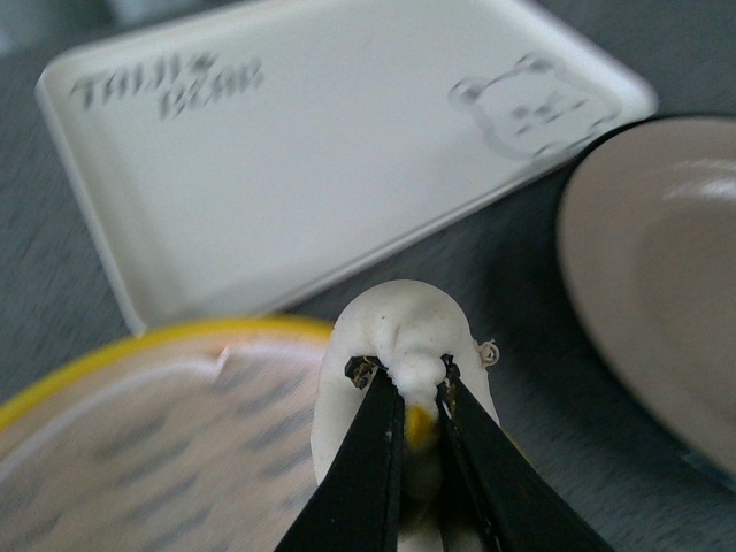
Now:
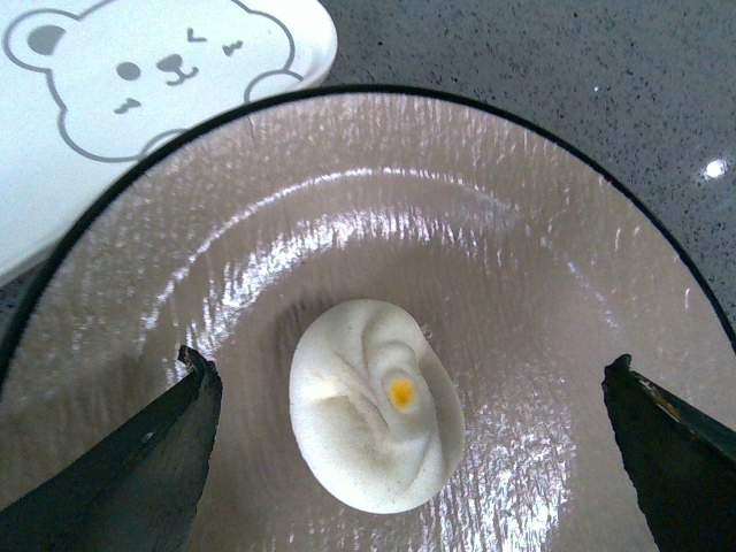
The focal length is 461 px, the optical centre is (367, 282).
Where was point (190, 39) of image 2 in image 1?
[553, 97]
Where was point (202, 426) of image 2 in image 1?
on the gripper
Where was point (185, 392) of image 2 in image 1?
on the gripper
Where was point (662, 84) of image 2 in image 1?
out of view
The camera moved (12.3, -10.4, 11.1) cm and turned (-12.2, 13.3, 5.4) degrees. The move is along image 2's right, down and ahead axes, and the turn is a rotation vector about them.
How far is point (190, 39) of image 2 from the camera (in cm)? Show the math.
Same point in image 1: (553, 97)
Lens distortion: small
With the camera's turn undone = (553, 97) rotated by (12.2, -13.3, -5.4) degrees = (428, -26)
Parallax in x = 428 - 190 = 238 px
Pixels from centre = 428 - 367 = 61 px
Depth = (focal length * move right - pixels from centre * move ahead) / parallax = (461 * 12.3 - 61 * 11.1) / 238 = (5670.3 - 677.1) / 238 = 4993.2 / 238 = 21.0 cm
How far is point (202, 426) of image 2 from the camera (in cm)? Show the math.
Same point in image 1: it moves with the camera, so can't triangulate
Depth by eye: about 8.9 cm
